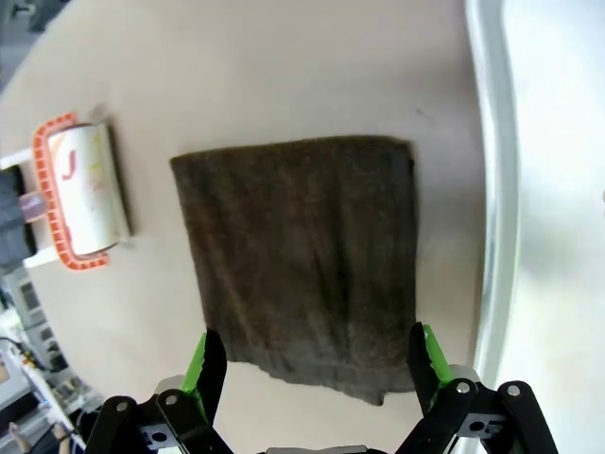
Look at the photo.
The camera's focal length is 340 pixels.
Which of the surface at [487, 122] and the surface at [481, 270] is at the front, depth-wise? The surface at [487, 122], it seems.
What's nearer the camera in this picture, the surface at [129, 18] or the surface at [333, 138]? I'd say the surface at [333, 138].
Is the surface at [251, 392] more in the foreground than the surface at [195, 96]? no
I need to know if the surface at [81, 221] is closer than 200 millimetres to the camera. no
Please compute the straight-line distance between the surface at [129, 18] and the surface at [333, 138]. Measure in millimetres. Roughly 205 millimetres.
What is the distance between the surface at [251, 392] and the surface at [481, 270], measured point to point? Measure in millimetres. approx 223 millimetres
